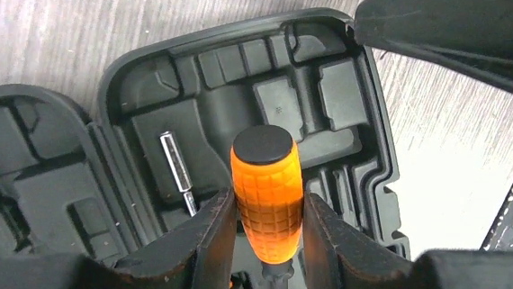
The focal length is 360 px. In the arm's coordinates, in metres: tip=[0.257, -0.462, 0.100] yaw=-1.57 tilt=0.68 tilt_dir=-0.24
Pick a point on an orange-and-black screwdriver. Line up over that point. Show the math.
Orange-and-black screwdriver: pixel (265, 165)
Where the gripper would land: (267, 195)
Offset right in the image ≈ -0.005 m
Offset up in the image ≈ 0.021 m
Image right, in the arm's axes = (cos(yaw), sin(yaw)) = (cos(-1.57), sin(-1.57)) = (0.001, -1.000)
Image up, in the arm's axes = (-sin(yaw), cos(yaw)) = (1.000, 0.001)
Move = offset right × image right + offset up × image up = -0.005 × (0.001, -1.000) + 0.021 × (1.000, 0.001) = (0.021, 0.005) m
Goal = tip + move = (0.257, -0.462) + (0.021, 0.005) = (0.278, -0.457) m
Distance to move = √(0.021² + 0.005²) = 0.022 m
Already lined up (within 0.02 m)? 0.022 ≥ 0.02, so no
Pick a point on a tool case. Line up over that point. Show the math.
Tool case: pixel (77, 185)
Where the gripper would land: (267, 195)
Offset right in the image ≈ -0.091 m
Offset up in the image ≈ -0.007 m (measured parallel to the ground, though from here the point appears above the landing spot)
Image right, in the arm's axes = (cos(yaw), sin(yaw)) = (cos(-1.57), sin(-1.57)) = (0.001, -1.000)
Image up, in the arm's axes = (-sin(yaw), cos(yaw)) = (1.000, 0.001)
Move = offset right × image right + offset up × image up = -0.091 × (0.001, -1.000) + (-0.007) × (1.000, 0.001) = (-0.007, 0.091) m
Goal = tip + move = (0.257, -0.462) + (-0.007, 0.091) = (0.250, -0.371) m
Distance to move = √((-0.007)² + 0.091²) = 0.091 m
Already lined up (within 0.02 m)? 0.091 ≥ 0.02, so no
